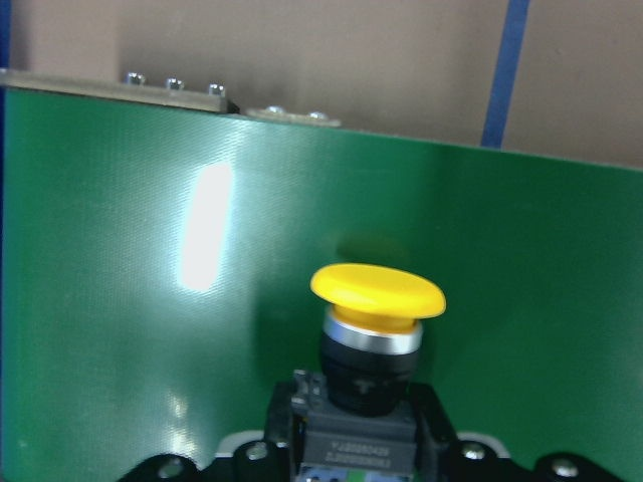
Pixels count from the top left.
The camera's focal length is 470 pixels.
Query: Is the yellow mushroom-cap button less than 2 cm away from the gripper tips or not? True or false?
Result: False.
